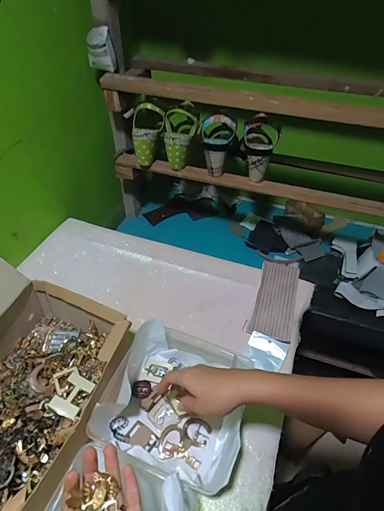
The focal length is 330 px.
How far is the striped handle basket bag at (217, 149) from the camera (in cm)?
77.8
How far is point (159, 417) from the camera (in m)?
0.46
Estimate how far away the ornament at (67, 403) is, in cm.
47.8
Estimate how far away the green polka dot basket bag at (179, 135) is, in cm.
79.9
